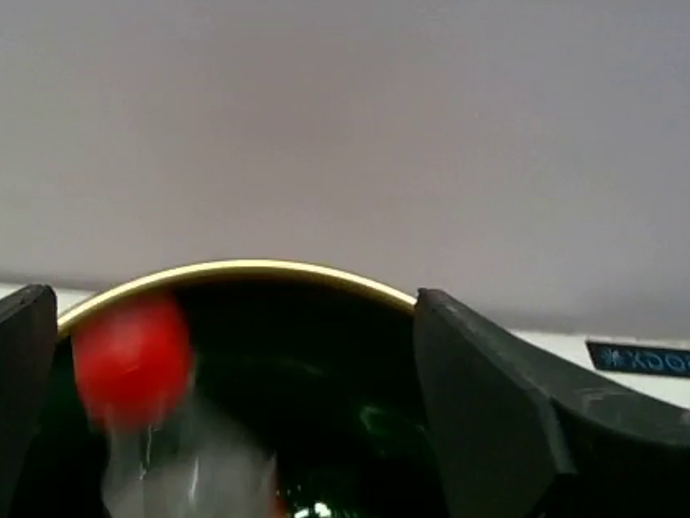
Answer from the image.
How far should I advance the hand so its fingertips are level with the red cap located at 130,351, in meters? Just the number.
0.042
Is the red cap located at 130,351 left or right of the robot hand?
left
